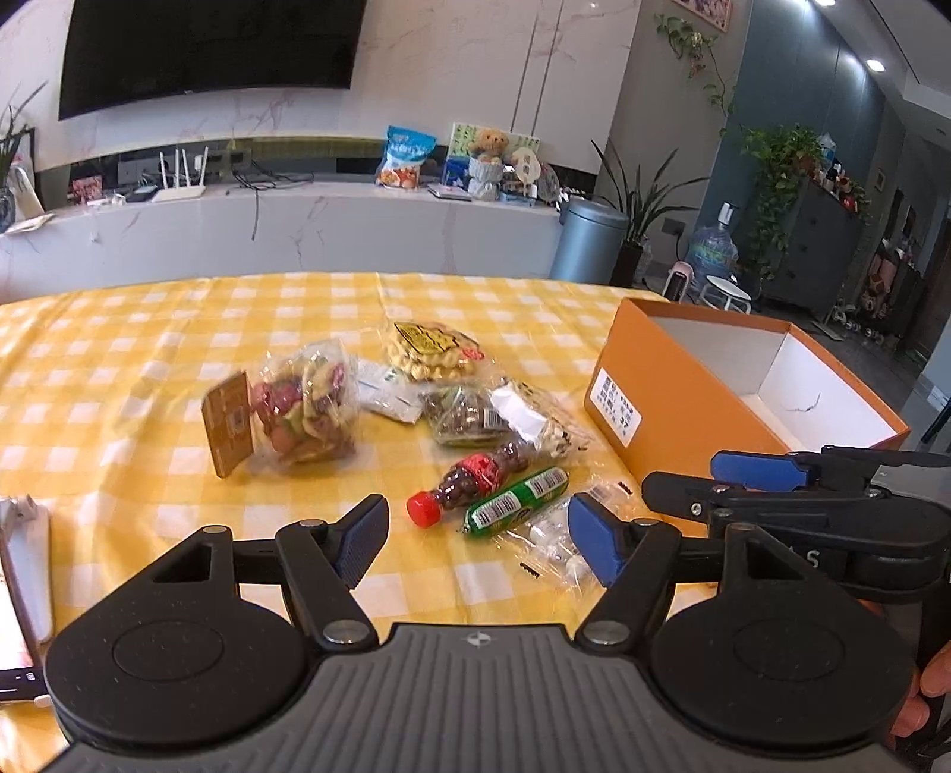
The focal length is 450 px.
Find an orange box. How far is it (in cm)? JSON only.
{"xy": [685, 382], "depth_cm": 28.2}
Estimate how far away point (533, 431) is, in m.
0.30
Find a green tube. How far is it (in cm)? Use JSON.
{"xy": [497, 514], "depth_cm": 26.0}
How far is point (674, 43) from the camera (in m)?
1.47
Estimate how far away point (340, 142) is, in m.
1.42
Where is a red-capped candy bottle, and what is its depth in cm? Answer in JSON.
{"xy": [476, 476], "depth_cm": 27.2}
